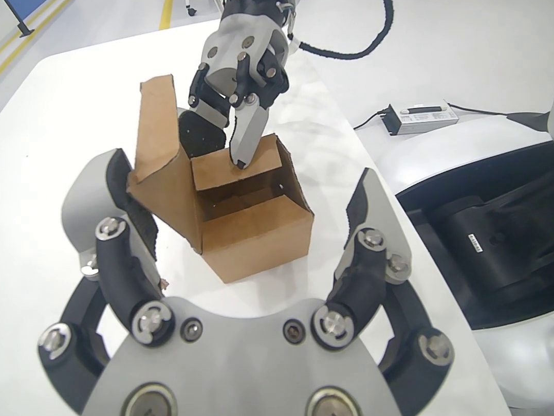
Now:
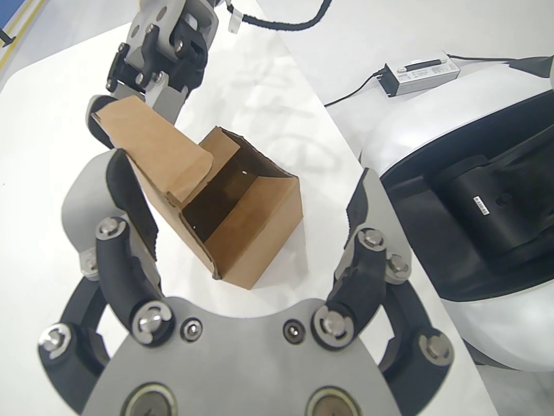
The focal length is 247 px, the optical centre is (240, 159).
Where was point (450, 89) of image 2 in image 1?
[453, 132]
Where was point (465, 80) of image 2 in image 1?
[467, 125]
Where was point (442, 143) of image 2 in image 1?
[443, 179]
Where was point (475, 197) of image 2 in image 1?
[470, 235]
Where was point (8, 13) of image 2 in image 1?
[31, 7]
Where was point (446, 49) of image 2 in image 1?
[447, 98]
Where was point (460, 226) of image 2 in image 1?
[455, 261]
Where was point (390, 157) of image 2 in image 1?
[394, 187]
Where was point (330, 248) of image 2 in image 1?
hidden
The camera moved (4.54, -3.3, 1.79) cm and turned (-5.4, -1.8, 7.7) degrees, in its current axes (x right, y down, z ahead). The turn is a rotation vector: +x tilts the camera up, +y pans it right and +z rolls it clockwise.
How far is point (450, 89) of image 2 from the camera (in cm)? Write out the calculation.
Match in image 1: (453, 132)
Lens distortion: too large to triangulate
Estimated depth ≈ 56.4 cm
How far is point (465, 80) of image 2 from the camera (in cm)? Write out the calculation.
Match in image 1: (467, 125)
Lens distortion: too large to triangulate
Estimated depth ≈ 56.5 cm
